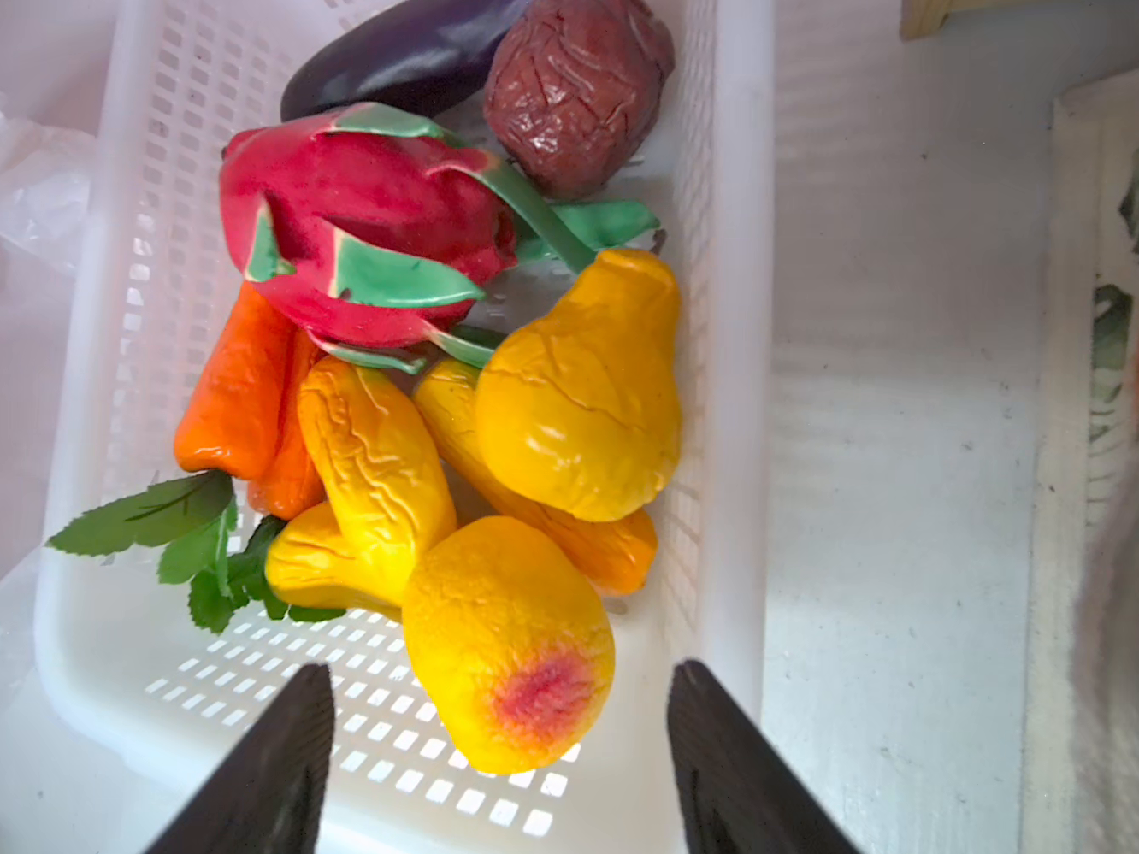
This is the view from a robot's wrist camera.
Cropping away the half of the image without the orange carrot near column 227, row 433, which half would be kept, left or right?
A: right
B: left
B
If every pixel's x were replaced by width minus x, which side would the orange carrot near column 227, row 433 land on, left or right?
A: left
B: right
B
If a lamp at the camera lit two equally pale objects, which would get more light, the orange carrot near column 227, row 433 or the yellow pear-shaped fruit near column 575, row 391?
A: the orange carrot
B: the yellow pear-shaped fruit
B
